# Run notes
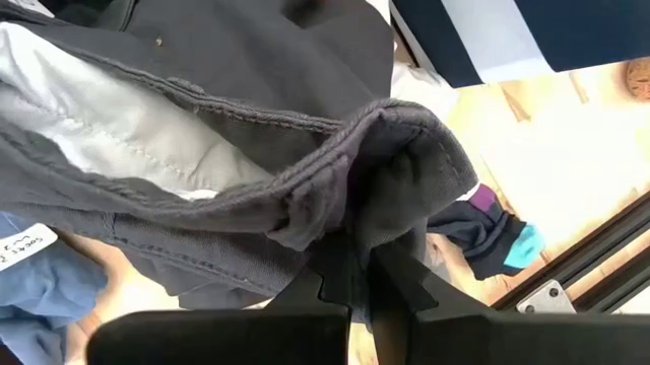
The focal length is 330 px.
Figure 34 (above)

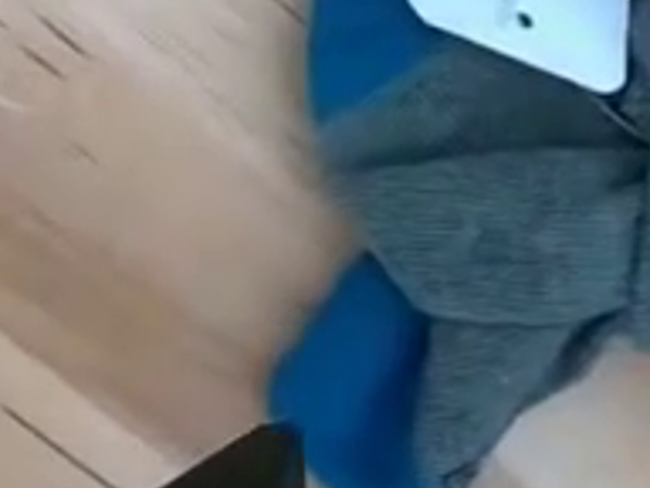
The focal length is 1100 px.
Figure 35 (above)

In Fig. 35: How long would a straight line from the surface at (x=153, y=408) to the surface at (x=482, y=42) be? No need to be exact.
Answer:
8 centimetres
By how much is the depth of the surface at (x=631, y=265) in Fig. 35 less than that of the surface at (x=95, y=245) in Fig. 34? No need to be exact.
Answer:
13 centimetres
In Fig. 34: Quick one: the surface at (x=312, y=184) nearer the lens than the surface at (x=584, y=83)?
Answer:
Yes
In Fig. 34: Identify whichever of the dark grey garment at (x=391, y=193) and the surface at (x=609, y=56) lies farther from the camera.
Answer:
The surface at (x=609, y=56)
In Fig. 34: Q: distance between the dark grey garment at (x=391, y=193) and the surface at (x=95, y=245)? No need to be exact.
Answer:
30 centimetres
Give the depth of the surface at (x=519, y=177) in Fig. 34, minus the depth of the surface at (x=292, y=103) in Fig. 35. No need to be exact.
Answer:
14 centimetres
